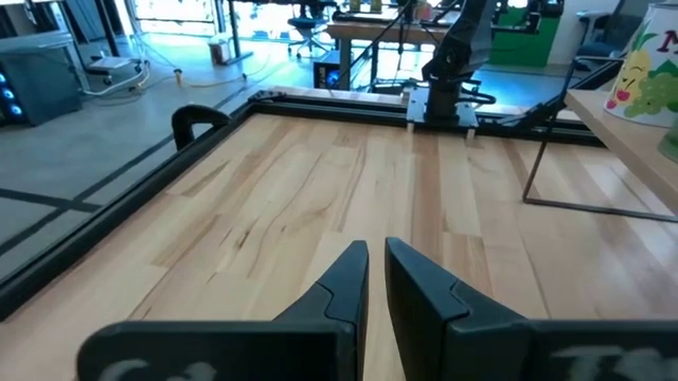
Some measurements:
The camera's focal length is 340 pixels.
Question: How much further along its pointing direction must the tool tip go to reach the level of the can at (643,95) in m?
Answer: 0.195 m

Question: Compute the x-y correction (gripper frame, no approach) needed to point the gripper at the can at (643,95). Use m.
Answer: right: 0.237 m and up: 0.036 m

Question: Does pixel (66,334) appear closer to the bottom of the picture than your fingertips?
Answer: yes

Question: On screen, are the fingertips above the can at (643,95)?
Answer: no

